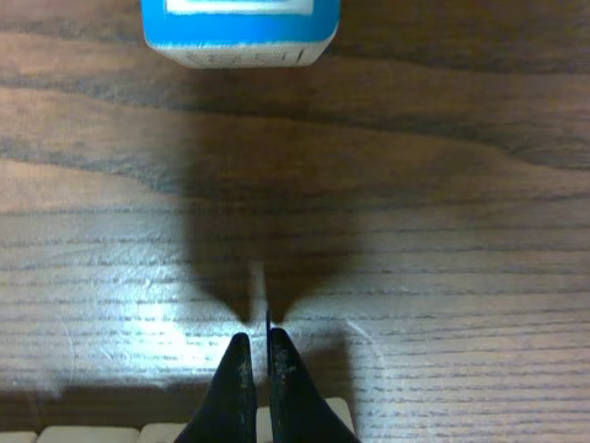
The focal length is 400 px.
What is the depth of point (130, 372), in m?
0.113
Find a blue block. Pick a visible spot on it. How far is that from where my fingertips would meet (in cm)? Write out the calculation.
Where the fingertips would meet: pixel (247, 366), depth: about 9.5 cm
Blue block: pixel (237, 31), depth: about 6.0 cm
Ahead = object depth - fingertip depth = 6.0 - 9.5 = -3.5 cm
Right of the fingertips: about -0.1 cm
Down from the fingertips: about -6.3 cm
Straight-line distance = sqrt(ahead^2 + right^2 + down^2) = sqrt((-3.5)^2 + (-0.1)^2 + (-6.3)^2) = 7.2 cm
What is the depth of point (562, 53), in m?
0.086
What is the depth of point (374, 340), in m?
0.106
